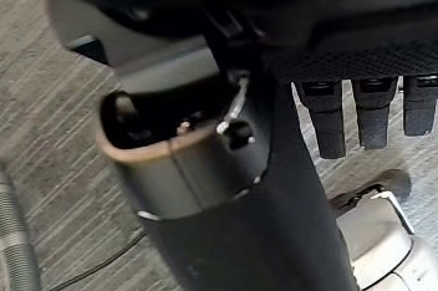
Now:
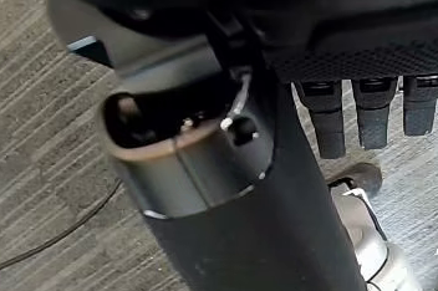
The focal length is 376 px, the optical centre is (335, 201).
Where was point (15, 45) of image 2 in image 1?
[70, 86]
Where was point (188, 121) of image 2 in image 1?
on the gripper
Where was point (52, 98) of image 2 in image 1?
hidden
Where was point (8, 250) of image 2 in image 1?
[67, 273]
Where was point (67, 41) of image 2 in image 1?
on the gripper
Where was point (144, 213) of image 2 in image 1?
on the gripper
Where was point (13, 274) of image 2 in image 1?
out of view
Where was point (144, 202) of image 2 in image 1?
on the gripper
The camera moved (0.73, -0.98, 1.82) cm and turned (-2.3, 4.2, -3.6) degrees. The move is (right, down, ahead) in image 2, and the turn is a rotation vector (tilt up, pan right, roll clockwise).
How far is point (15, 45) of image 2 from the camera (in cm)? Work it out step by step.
Same point in image 1: (70, 86)
Lens distortion: small
Without the rotation = (70, 86) rotated by (2.3, -4.2, 3.6) degrees = (31, 44)
Disparity in x = 31 − 15 = 16 px
Pixels from centre = 31 − 335 = -304 px
Depth = (focal length × move right − pixels from centre × move ahead) ÷ disparity = (376 × 0.73 − (-304) × 1.82) ÷ 16 = (274.48 − (-553.28)) ÷ 16 = 827.76 ÷ 16 = 51.7 cm
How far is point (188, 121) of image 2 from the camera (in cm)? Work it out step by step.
Same point in image 1: it moves with the camera, so can't triangulate
Depth by eye ≈ 5.8 cm
